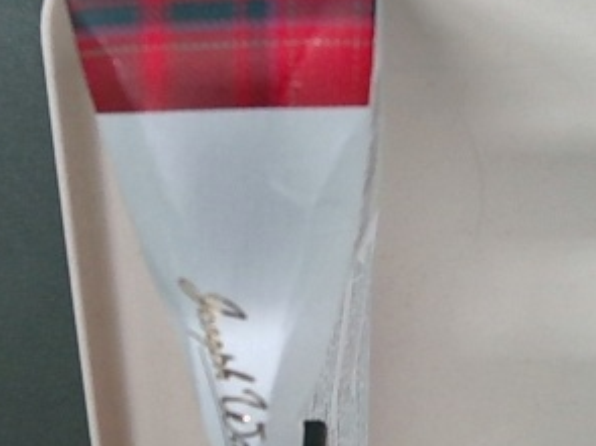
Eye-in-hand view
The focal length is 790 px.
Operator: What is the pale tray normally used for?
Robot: Holding items
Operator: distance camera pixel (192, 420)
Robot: ~254 mm.
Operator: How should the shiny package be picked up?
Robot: Grip it gently by its sides so the wrapping and its contents aren't crushed.
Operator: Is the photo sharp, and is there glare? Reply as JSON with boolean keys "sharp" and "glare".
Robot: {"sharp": false, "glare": true}
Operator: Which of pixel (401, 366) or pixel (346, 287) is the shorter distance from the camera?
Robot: Pixel (346, 287).
